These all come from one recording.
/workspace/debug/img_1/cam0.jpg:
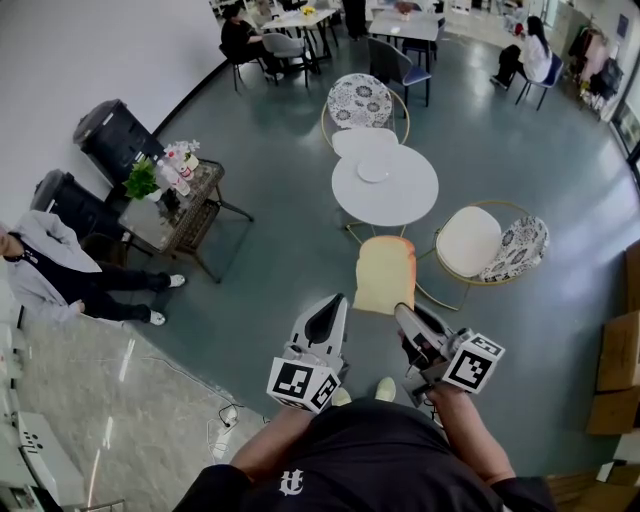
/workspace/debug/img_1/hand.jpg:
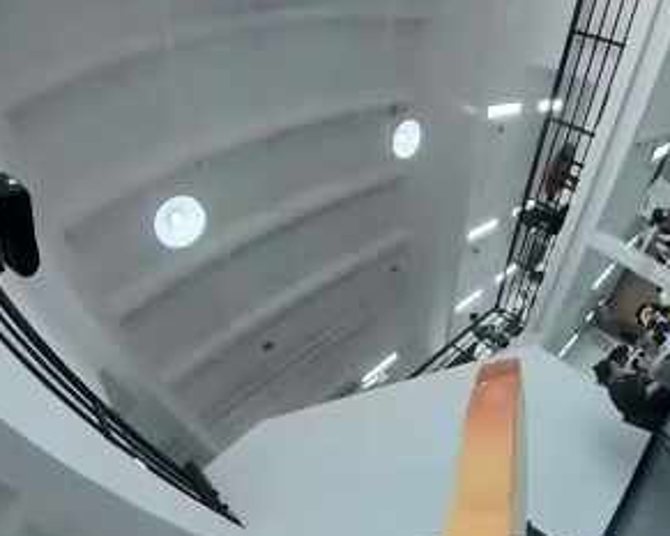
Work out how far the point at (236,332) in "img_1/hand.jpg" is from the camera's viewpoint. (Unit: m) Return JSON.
{"estimate_m": 5.71}
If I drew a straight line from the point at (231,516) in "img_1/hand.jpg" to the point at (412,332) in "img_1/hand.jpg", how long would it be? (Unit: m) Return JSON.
{"estimate_m": 5.82}
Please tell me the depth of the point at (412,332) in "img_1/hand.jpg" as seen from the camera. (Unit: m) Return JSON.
{"estimate_m": 7.92}
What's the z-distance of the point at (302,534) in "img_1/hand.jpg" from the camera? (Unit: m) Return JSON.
{"estimate_m": 2.60}
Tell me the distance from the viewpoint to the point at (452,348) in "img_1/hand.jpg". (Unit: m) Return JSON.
{"estimate_m": 5.90}
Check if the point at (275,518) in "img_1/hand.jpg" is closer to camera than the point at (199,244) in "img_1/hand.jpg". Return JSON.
{"estimate": true}
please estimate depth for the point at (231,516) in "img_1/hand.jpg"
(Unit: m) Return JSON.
{"estimate_m": 2.96}
